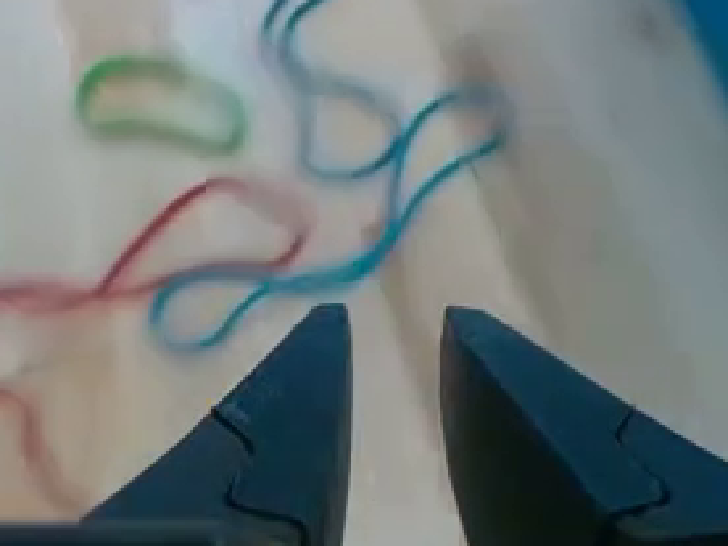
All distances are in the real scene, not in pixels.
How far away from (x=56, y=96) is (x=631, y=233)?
0.720 feet

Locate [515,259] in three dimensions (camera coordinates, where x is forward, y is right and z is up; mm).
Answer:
(281, 49, 5)

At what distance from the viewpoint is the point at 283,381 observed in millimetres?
83

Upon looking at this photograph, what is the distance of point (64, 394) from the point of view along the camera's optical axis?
0.905 ft

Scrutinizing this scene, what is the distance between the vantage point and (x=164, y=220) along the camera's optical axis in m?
0.300

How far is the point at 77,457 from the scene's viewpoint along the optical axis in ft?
0.876

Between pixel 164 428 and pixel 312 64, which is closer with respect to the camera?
pixel 164 428

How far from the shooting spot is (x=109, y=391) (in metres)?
0.275

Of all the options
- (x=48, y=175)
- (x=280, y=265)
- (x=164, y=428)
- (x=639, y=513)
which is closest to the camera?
(x=639, y=513)

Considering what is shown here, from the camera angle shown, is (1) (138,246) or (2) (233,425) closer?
(2) (233,425)

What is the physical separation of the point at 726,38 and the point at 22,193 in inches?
9.86

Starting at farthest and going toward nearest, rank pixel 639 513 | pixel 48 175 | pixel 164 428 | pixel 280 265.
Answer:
1. pixel 48 175
2. pixel 280 265
3. pixel 164 428
4. pixel 639 513

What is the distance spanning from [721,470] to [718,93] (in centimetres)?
26.2

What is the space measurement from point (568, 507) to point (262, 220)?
234mm

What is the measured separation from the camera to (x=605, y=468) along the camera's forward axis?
69 mm

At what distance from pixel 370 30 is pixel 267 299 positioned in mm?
116

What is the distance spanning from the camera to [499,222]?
28.7 cm

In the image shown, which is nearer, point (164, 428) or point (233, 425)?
point (233, 425)

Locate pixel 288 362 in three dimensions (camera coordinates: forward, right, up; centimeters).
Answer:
(8.8, -0.8, -0.9)

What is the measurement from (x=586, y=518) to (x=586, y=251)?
8.72 inches

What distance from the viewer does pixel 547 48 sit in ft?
1.035

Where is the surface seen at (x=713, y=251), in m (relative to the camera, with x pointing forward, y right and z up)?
(0.276, 0.110, 0.007)

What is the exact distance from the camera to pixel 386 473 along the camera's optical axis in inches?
10.11
